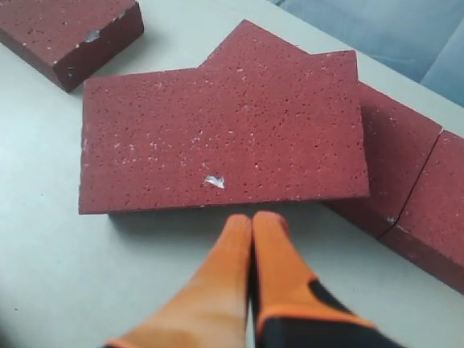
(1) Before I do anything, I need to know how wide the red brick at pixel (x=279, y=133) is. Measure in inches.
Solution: approximately 4.4 in
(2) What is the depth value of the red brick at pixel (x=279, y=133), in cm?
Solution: approximately 31.8 cm
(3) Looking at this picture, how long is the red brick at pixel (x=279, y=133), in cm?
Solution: approximately 23.9 cm
